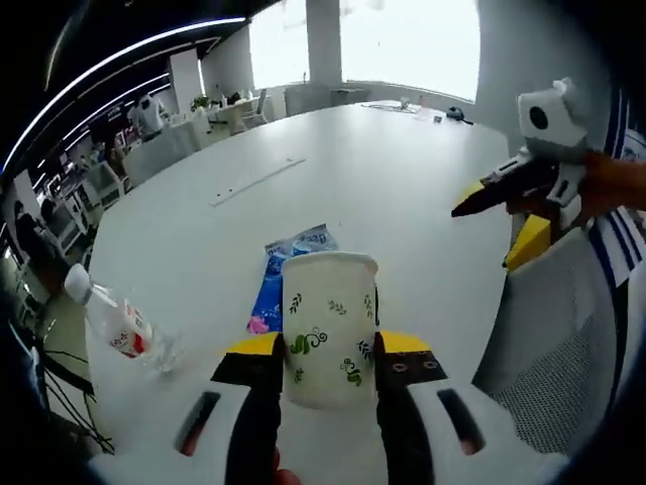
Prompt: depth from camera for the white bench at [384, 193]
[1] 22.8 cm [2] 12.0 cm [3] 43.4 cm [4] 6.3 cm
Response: [3] 43.4 cm

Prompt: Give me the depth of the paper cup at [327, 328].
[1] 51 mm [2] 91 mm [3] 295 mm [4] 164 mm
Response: [2] 91 mm

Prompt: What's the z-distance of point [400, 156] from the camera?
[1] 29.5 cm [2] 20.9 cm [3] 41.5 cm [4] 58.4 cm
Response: [4] 58.4 cm

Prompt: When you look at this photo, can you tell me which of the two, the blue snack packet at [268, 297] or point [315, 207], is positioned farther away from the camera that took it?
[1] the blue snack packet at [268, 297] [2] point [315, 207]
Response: [2] point [315, 207]

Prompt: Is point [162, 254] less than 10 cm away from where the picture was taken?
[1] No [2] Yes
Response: [1] No

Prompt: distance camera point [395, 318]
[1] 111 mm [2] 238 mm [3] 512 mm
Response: [2] 238 mm

